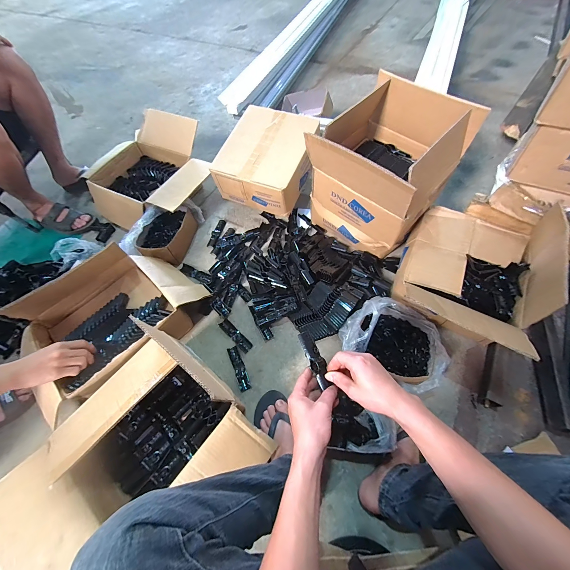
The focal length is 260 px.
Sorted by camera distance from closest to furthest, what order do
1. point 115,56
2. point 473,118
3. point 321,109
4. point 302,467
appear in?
point 302,467 < point 473,118 < point 321,109 < point 115,56

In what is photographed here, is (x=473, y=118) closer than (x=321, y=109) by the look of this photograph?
Yes

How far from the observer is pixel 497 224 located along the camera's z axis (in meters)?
0.79

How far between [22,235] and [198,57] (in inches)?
66.03

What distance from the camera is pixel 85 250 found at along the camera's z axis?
3.148 ft

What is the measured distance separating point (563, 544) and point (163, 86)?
2.35 meters

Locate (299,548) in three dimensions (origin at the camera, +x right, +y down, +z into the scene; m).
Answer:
(0.018, 0.309, 0.302)

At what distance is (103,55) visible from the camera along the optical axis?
196.2cm

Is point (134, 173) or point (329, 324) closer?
point (329, 324)

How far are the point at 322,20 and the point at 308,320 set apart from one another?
6.600ft

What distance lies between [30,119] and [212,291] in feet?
3.12

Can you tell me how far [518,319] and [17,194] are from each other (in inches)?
63.92

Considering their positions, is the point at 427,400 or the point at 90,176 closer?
the point at 427,400

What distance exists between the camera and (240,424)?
0.57 metres

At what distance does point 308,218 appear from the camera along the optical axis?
1.00 metres

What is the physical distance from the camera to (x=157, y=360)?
612 mm

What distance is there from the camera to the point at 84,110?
1.60 m

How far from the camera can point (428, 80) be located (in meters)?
1.13

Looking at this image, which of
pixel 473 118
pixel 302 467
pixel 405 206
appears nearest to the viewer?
pixel 302 467

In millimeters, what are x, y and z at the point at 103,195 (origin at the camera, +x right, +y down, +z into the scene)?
(-701, -345, 992)

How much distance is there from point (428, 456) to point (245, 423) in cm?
36.5

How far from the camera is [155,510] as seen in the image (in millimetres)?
301

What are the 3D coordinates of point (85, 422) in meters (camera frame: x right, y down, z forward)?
(-0.437, 0.301, 0.563)
